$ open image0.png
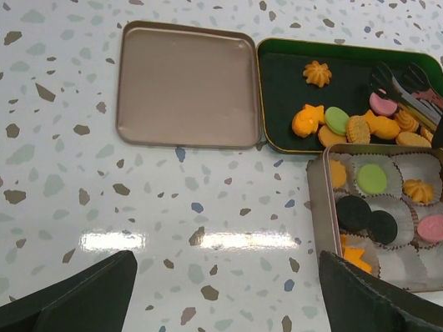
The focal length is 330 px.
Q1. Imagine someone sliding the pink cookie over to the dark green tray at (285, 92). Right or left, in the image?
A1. left

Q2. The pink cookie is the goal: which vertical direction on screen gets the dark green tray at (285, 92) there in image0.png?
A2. down

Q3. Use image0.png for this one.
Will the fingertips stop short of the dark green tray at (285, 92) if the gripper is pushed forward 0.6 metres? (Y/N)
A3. N

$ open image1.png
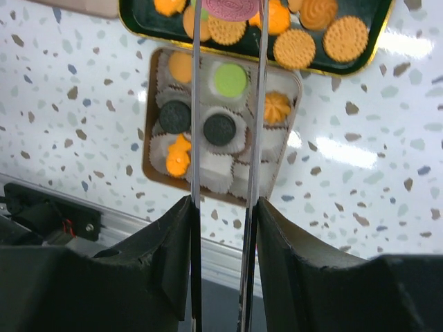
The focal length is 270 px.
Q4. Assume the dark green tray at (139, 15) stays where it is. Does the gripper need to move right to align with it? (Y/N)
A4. N

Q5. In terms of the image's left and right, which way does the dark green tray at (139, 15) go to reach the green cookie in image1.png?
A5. right

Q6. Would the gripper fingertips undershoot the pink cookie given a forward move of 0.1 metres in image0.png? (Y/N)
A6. Y

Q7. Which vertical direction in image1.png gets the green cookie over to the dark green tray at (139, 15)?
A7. up

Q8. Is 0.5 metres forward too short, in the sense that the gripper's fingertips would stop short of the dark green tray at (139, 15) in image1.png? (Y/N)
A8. N

